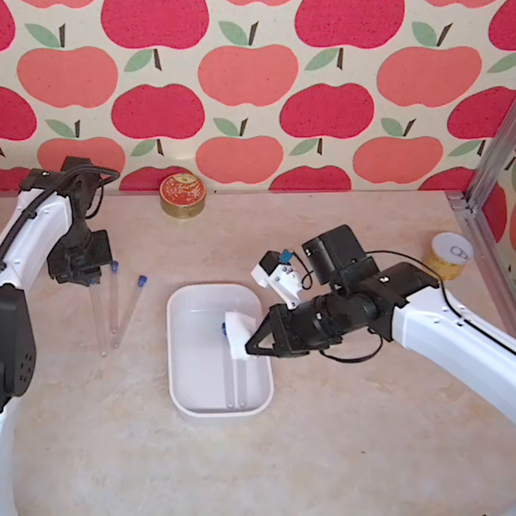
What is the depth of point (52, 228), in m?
0.687
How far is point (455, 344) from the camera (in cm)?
53.7
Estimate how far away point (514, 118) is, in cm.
108.3
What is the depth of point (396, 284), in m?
0.614
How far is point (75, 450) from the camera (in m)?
0.883
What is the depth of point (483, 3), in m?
0.951
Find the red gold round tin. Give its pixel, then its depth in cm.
(182, 194), 117.7 cm
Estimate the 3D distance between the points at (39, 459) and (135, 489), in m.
0.156
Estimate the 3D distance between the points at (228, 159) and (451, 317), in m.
0.704
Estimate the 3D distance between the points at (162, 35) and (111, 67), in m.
0.111
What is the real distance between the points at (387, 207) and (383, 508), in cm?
62.5
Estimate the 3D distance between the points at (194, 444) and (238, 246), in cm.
41.7
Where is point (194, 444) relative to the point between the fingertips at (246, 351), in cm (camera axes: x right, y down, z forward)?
-7.2, 16.0, 7.2
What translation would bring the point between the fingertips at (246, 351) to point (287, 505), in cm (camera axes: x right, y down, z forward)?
6.2, 23.2, 1.8
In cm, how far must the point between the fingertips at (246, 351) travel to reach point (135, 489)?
27.0
